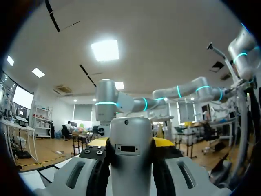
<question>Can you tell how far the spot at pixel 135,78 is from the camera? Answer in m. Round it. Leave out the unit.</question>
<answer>3.0</answer>
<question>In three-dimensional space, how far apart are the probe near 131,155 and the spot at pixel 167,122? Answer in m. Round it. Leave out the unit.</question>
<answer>2.3</answer>
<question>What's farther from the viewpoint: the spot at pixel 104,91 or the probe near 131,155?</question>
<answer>spot at pixel 104,91</answer>
